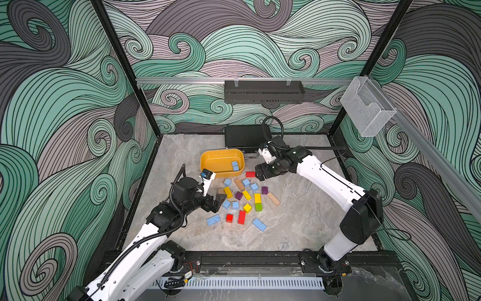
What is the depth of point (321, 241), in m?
0.81
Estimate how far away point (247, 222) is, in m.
0.86
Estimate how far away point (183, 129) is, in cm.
126.4
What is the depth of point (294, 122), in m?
1.22
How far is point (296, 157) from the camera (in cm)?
57.5
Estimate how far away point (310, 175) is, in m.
0.54
